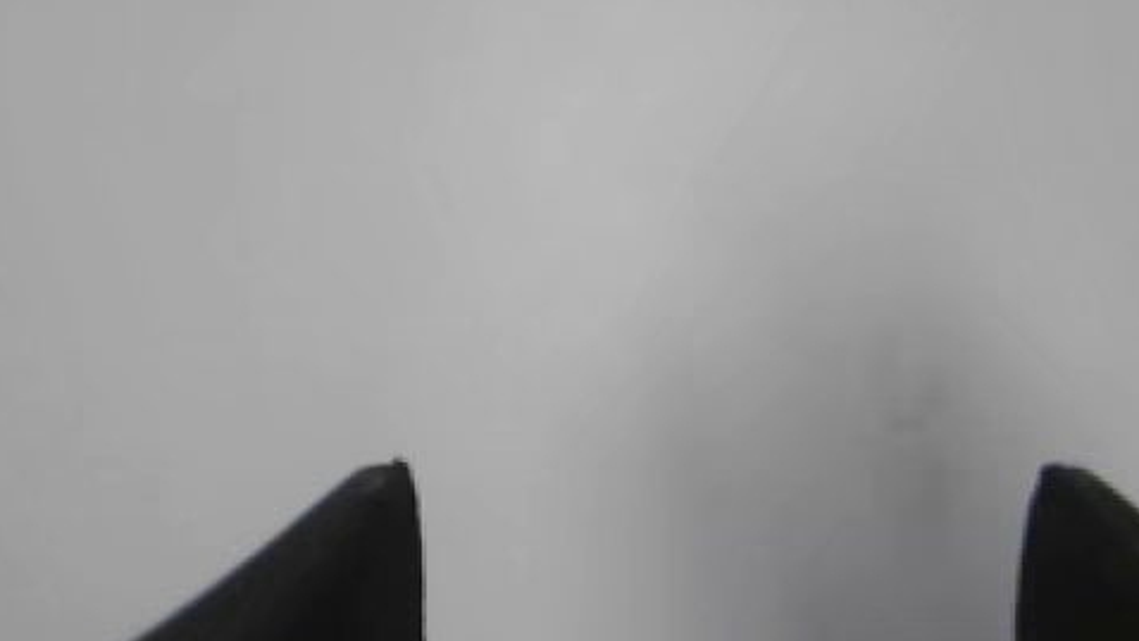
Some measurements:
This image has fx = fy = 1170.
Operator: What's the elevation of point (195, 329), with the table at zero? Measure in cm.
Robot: 0.0 centimetres.
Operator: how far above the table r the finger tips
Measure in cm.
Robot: 20.0 centimetres.
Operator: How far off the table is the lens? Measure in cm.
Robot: 32.3 centimetres.
